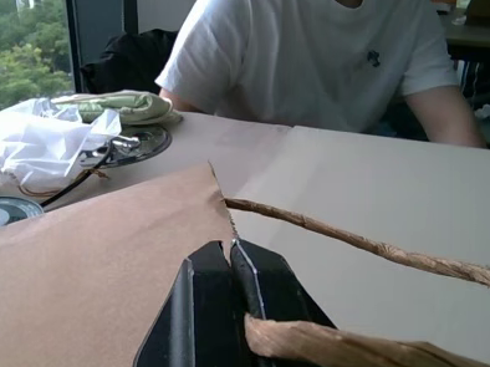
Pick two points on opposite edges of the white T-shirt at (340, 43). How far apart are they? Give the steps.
Physical span ≈ 45.2 cm
Opposite edges: (190, 12), (452, 67)
Span in the image = √((452 - 190)² + (67 - 12)²) = 268 px
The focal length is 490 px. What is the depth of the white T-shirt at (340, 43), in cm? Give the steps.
Depth = focal length × physical span / span in the image = 490 × 45.2 / 268 = 82.6 cm
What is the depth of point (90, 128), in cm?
54.2
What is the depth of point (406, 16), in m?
0.812
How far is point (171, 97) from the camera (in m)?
0.819
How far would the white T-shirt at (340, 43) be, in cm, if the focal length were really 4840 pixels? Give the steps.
Depth = focal length × physical span / span in the image = 4840 × 45.2 / 268 = 816.3 cm
